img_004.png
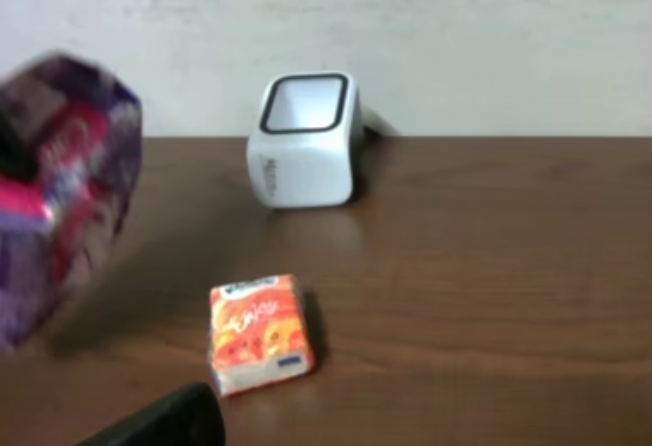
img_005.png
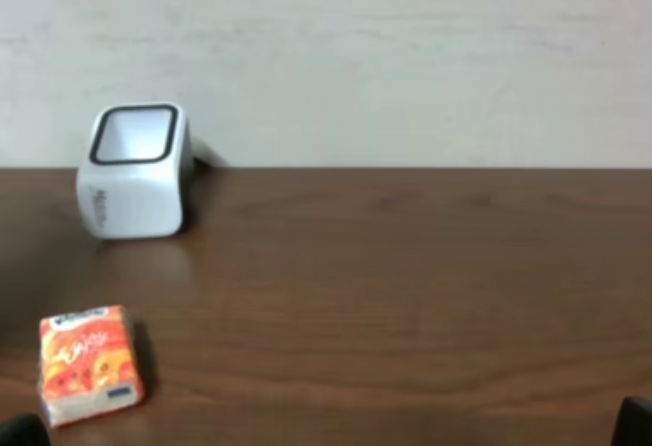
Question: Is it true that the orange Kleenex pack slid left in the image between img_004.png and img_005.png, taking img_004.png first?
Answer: yes

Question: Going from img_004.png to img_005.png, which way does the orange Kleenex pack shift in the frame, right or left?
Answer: left

